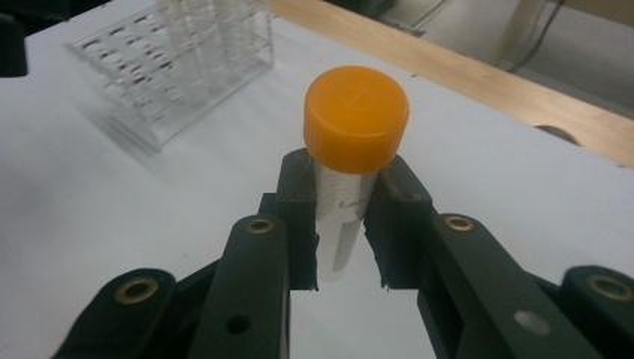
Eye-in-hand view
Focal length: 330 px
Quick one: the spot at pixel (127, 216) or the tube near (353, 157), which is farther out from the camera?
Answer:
spot at pixel (127, 216)
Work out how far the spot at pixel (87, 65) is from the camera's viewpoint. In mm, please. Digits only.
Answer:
252
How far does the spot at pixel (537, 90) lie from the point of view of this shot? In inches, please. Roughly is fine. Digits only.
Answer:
15
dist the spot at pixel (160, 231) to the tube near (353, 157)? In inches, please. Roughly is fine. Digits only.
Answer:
9
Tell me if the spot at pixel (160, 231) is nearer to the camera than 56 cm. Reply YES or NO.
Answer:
YES.
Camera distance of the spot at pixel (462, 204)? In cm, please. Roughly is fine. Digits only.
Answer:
26
